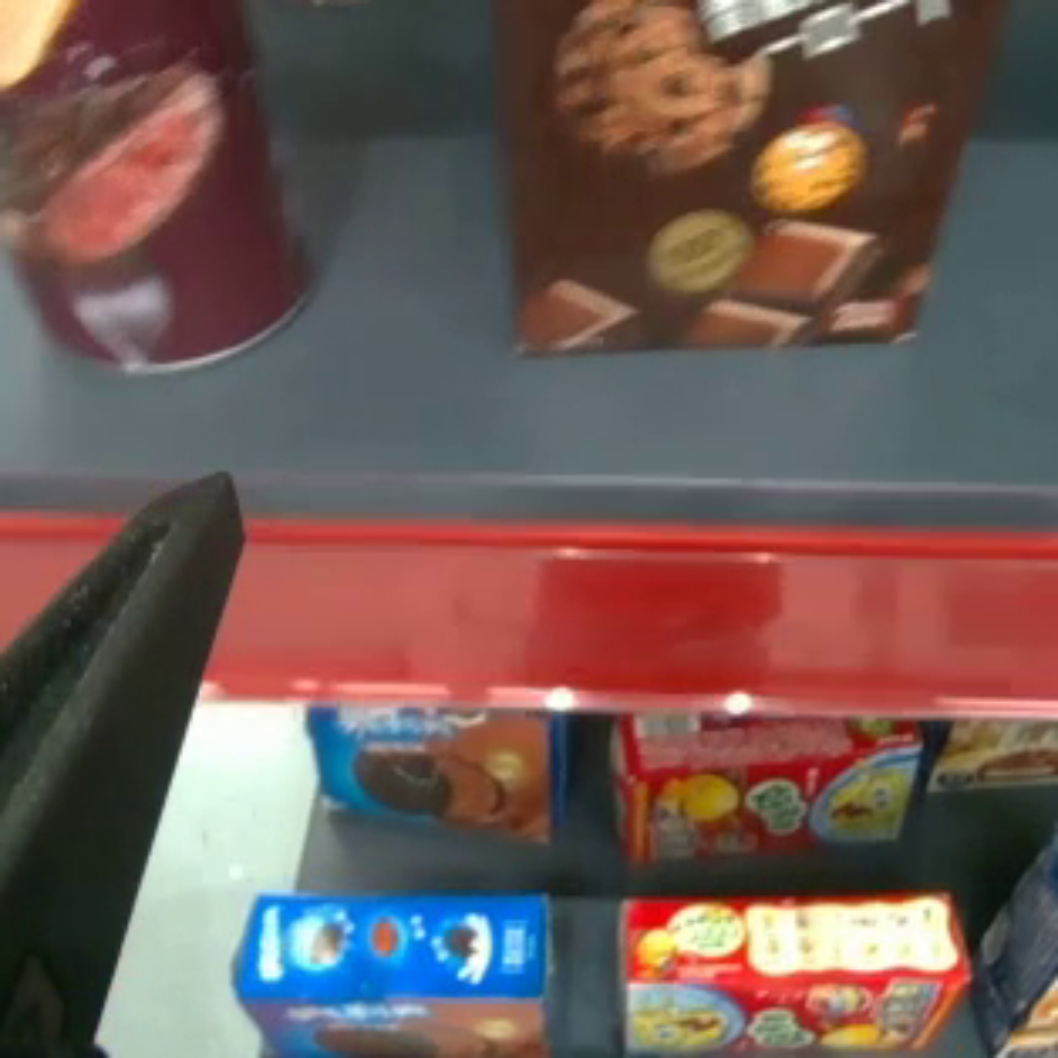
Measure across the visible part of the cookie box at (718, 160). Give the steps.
Physical span ≈ 8.6 cm
Opposite edges: (507, 160), (961, 160)
Apparent span = 961 - 507 = 454 px
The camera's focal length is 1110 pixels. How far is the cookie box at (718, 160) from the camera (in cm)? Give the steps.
Depth = focal length × physical span / apparent span = 1110 × 8.6 / 454 = 21.0 cm
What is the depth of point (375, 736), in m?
0.57
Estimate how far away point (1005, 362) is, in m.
0.24
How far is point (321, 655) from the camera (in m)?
0.23
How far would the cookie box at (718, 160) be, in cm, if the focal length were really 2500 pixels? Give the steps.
Depth = focal length × physical span / apparent span = 2500 × 8.6 / 454 = 47.4 cm
